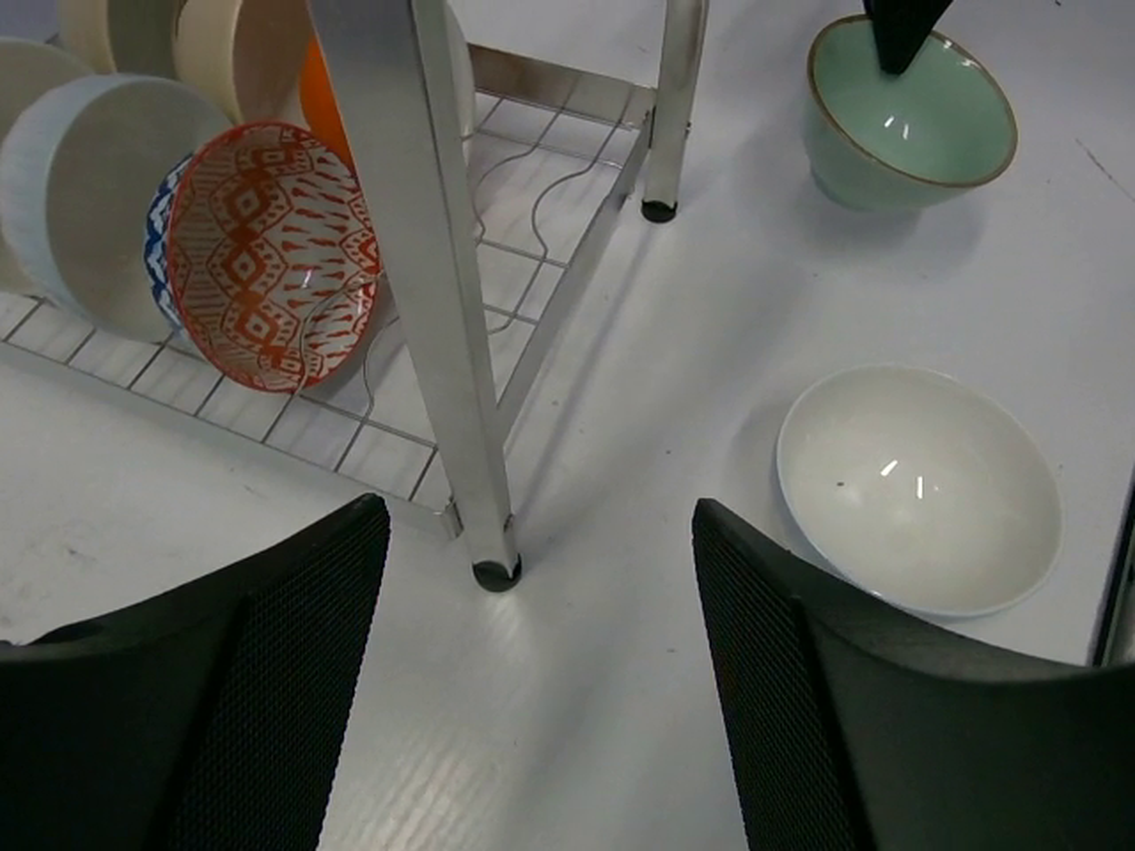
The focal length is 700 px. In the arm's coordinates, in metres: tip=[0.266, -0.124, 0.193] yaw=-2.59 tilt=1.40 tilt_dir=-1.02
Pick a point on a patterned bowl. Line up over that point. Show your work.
Patterned bowl: pixel (273, 249)
Where the gripper would land: (554, 676)
Error right in the image ≈ -0.145 m
Error up in the image ≈ 0.194 m
Image right, in the arm's axes = (cos(yaw), sin(yaw)) = (cos(-2.59), sin(-2.59)) = (-0.852, -0.524)
Image up, in the arm's axes = (-sin(yaw), cos(yaw)) = (0.524, -0.852)
Move = error right × image right + error up × image up = -0.145 × (-0.852, -0.524) + 0.194 × (0.524, -0.852) = (0.225, -0.089) m
Target = tip + move = (0.266, -0.124) + (0.225, -0.089) = (0.491, -0.213) m
Length of the move = √(0.225² + (-0.089)²) = 0.242 m
Already lined up (within 0.02 m)? 0.242 ≥ 0.02, so no
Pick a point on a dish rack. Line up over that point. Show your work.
Dish rack: pixel (493, 243)
Where the gripper would land: (554, 676)
Error right in the image ≈ -0.043 m
Error up in the image ≈ 0.259 m
Image right, in the arm's axes = (cos(yaw), sin(yaw)) = (cos(-2.59), sin(-2.59)) = (-0.852, -0.524)
Image up, in the arm's axes = (-sin(yaw), cos(yaw)) = (0.524, -0.852)
Move = error right × image right + error up × image up = -0.043 × (-0.852, -0.524) + 0.259 × (0.524, -0.852) = (0.172, -0.198) m
Target = tip + move = (0.266, -0.124) + (0.172, -0.198) = (0.438, -0.322) m
Length of the move = √(0.172² + (-0.198)²) = 0.262 m
Already lined up (within 0.02 m)? 0.262 ≥ 0.02, so no
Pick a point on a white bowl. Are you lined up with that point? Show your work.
White bowl: pixel (89, 151)
Where the gripper would land: (554, 676)
Error right in the image ≈ -0.188 m
Error up in the image ≈ 0.175 m
Image right, in the arm's axes = (cos(yaw), sin(yaw)) = (cos(-2.59), sin(-2.59)) = (-0.852, -0.524)
Image up, in the arm's axes = (-sin(yaw), cos(yaw)) = (0.524, -0.852)
Move = error right × image right + error up × image up = -0.188 × (-0.852, -0.524) + 0.175 × (0.524, -0.852) = (0.252, -0.051) m
Target = tip + move = (0.266, -0.124) + (0.252, -0.051) = (0.518, -0.175) m
Length of the move = √(0.252² + (-0.051)²) = 0.257 m
Lined up (within 0.02 m)? 0.257 ≥ 0.02, so no
